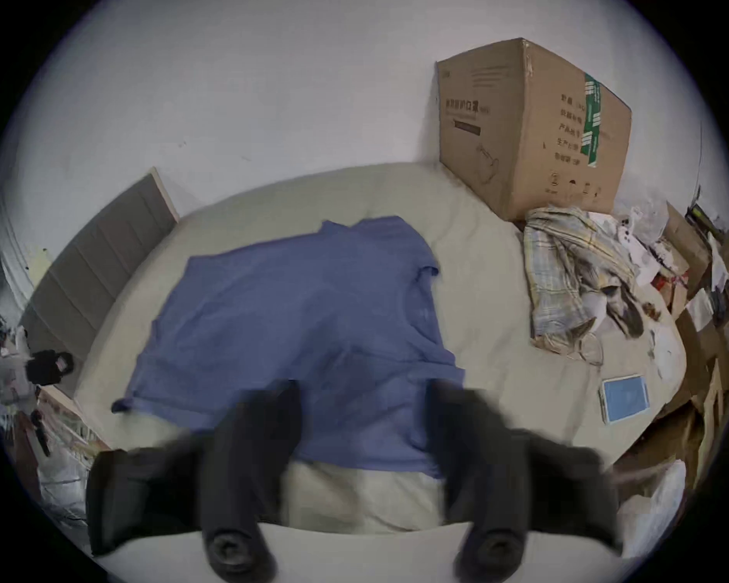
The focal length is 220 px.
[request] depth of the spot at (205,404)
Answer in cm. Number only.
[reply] 22.2
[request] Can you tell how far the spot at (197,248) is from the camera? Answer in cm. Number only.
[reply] 60.4
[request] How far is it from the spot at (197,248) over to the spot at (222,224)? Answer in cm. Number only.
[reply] 14.4
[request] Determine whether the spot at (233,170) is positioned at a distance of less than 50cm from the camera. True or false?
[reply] false
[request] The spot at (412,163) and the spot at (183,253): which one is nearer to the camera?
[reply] spot at (183,253)
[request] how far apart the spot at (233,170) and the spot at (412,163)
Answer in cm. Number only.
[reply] 88.4
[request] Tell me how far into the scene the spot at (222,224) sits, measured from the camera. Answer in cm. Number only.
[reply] 69.4
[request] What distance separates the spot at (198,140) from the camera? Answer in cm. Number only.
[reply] 70.5
